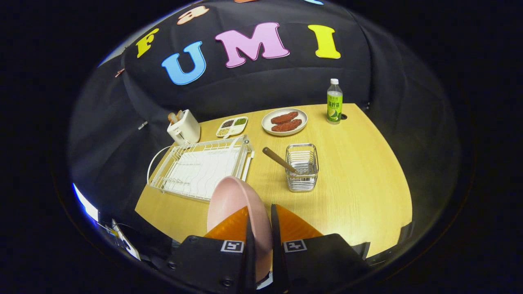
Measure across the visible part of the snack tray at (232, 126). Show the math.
True size: about 15.6 cm
Edges: (216, 132), (247, 122)
Size in the image = sqrt((247 - 216)^2 + (132 - 122)^2) = 33 px
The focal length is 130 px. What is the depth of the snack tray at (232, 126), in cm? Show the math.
Distance from the camera = focal length * true size / size in the image = 130 * 15.6 / 33 = 61.5 cm
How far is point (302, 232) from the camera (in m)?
0.083
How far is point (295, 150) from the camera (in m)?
0.426
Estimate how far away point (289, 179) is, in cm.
29.6
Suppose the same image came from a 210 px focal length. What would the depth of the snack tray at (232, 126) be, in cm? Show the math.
Distance from the camera = focal length * true size / size in the image = 210 * 15.6 / 33 = 99.3 cm
